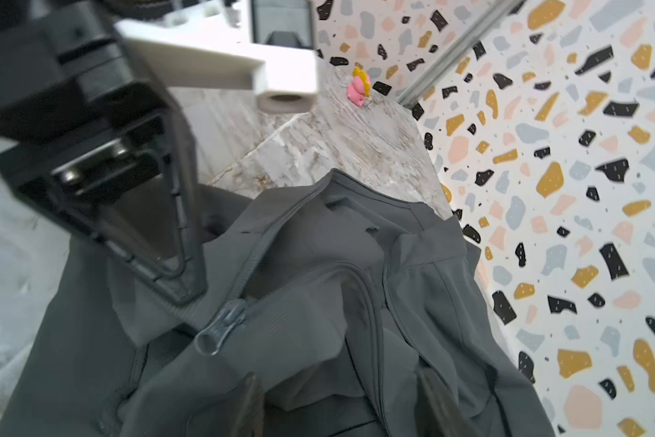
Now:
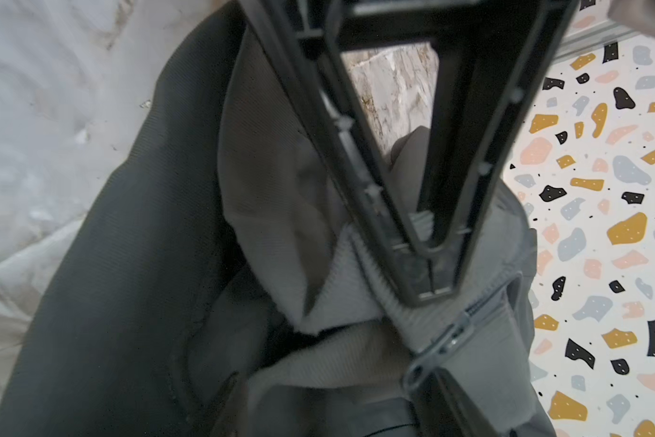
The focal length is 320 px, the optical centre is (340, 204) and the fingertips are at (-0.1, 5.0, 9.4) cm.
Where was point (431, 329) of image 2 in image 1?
[205, 314]
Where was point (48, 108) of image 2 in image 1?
out of view
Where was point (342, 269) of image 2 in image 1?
[141, 304]
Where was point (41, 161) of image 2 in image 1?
out of view
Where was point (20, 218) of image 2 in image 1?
out of view
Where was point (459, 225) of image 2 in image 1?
[186, 255]
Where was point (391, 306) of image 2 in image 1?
[174, 311]
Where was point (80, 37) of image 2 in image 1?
[14, 228]
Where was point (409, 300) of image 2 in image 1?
[178, 302]
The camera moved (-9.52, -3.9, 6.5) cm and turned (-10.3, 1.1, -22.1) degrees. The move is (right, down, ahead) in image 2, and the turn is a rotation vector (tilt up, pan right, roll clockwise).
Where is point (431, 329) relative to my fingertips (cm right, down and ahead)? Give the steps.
Same point in image 1: (205, 314)
Lens distortion: small
Without the rotation = (205, 314) rotated by (10.3, -1.1, 22.1) degrees = (182, 197)
Disparity in x = 182 - 431 = -249 px
Pixels from centre = 182 - 340 = -158 px
Depth = (focal length * move right - pixels from centre * move ahead) / disparity = (320 * (-9.52) - (-158) * 6.5) / (-249) = (-3046.4 - (-1027)) / (-249) = -2019.4 / (-249) = 8.1 cm
Right of the camera ≈ 2.3 cm
Down from the camera ≈ 3.0 cm
Offset = (right, down, depth) - fingertips = (2.3, 3.0, 8.1) - (-0.1, 5.0, 9.4) = (2.4, -2.0, -1.3) cm
Between the fingers? no
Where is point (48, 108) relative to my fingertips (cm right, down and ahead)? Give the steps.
Same point in image 1: out of view, so can't triangulate
Depth ≈ 12.7 cm
Right of the camera ≈ -11.6 cm
Down from the camera ≈ -3.6 cm
Offset = (right, down, depth) - fingertips = (-11.6, -3.6, 12.7) - (-0.1, 5.0, 9.4) = (-11.5, -8.6, 3.3) cm
Between the fingers? no
